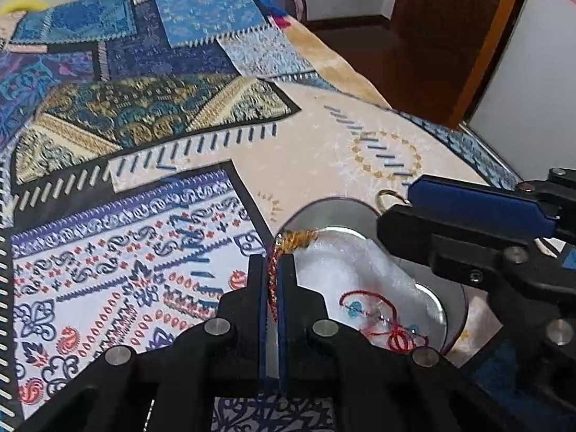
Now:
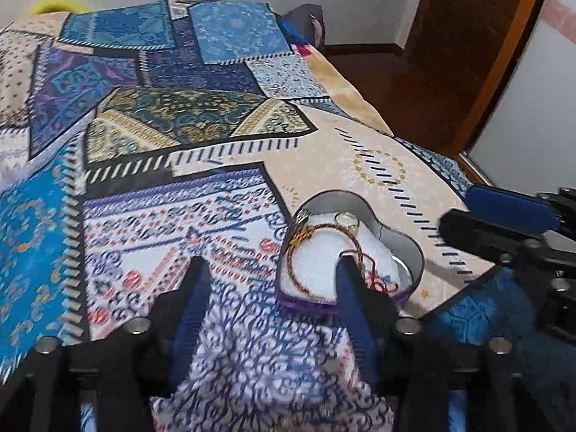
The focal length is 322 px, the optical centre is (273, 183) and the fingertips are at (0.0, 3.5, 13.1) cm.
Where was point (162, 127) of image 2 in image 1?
[101, 128]
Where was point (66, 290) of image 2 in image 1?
out of view
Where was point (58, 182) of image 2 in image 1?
out of view
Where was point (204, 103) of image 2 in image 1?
[155, 90]
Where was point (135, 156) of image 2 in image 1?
[69, 170]
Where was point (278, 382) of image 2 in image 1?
out of view
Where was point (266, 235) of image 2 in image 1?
[238, 267]
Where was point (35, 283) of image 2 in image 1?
out of view
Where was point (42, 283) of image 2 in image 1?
out of view
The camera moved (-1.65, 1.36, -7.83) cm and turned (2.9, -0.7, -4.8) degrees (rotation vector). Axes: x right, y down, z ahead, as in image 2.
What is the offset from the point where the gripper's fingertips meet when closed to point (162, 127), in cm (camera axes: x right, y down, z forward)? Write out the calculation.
Same point in image 1: (101, 128)
Lens distortion: too large to triangulate
Estimated depth ≈ 30.5 cm
Right of the camera ≈ -11.1 cm
Down from the camera ≈ -5.6 cm
Offset = (right, down, depth) − fingertips = (-11.1, -5.6, 30.5) − (0.0, 3.5, 13.1) = (-11.1, -9.1, 17.4) cm
Between the fingers? no
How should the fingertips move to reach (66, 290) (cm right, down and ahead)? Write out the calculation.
Same point in image 1: out of view, so can't triangulate
Estimated depth ≈ 18.3 cm
Right of the camera ≈ -14.6 cm
Down from the camera ≈ 7.5 cm
Offset = (right, down, depth) − fingertips = (-14.6, 7.5, 18.3) − (0.0, 3.5, 13.1) = (-14.6, 4.0, 5.2) cm
Between the fingers? no
